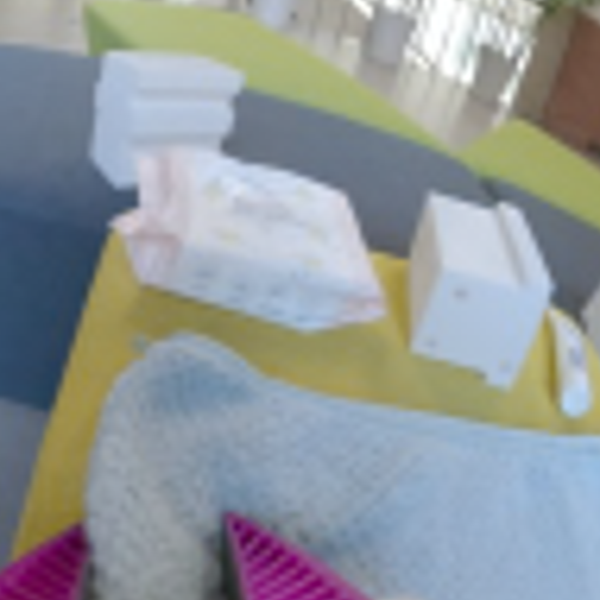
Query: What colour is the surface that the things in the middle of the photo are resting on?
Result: They are resting on a yellow surface.
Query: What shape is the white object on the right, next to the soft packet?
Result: Roughly a rectangular box
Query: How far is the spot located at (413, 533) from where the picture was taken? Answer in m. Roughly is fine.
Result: The spot located at (413, 533) sits about 0.22 m away.
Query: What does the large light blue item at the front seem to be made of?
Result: It seems to be made of soft, textured fabric, like a towel.
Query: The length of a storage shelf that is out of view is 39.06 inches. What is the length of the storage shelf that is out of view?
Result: 39.06 inches
